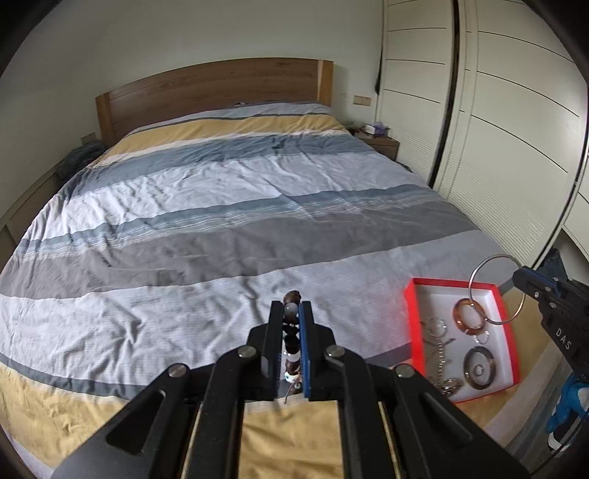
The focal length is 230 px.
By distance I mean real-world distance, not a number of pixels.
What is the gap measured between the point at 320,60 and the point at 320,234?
160.8 cm

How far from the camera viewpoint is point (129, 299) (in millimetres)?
311

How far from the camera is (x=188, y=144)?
3.161 ft

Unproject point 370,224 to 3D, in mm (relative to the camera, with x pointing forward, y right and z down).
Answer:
(482, 176, -52)

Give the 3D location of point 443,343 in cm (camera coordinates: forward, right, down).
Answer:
(27.2, 23.8, 14.9)

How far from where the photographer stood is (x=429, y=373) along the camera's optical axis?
240 mm

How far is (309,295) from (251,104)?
1.435m

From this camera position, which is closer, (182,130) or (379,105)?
(182,130)

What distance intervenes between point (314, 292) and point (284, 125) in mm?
1138

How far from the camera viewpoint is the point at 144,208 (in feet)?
1.774

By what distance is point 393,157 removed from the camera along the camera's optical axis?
5.256 ft

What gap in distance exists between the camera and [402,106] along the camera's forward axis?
136.2 cm

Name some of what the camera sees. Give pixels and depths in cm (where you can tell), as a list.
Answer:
- bed [221, 206]: 54.1 cm
- bead bracelet [292, 332]
- red tray [412, 295]: 30.4 cm

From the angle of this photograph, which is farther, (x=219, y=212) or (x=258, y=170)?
(x=258, y=170)

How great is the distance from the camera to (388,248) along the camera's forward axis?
42.0 centimetres

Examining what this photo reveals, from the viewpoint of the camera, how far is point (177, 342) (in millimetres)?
272

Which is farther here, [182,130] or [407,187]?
[182,130]

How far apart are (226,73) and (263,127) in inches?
24.56
